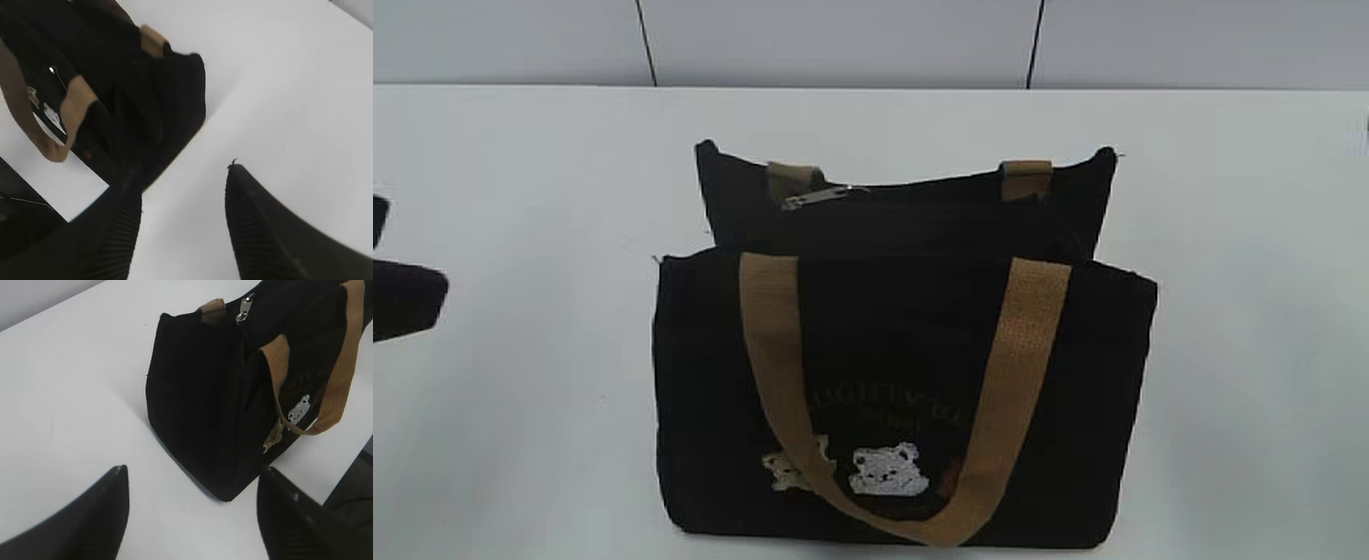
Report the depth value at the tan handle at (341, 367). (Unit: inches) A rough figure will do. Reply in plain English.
Measured from the camera, the tan handle at (341, 367) is 10 inches away.
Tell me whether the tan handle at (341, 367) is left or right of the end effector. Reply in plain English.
Horizontally, the tan handle at (341, 367) is offset from the gripper to the right.
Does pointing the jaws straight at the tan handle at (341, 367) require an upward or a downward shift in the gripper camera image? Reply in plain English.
In the camera picture, the vertical way to aim at the tan handle at (341, 367) is up.
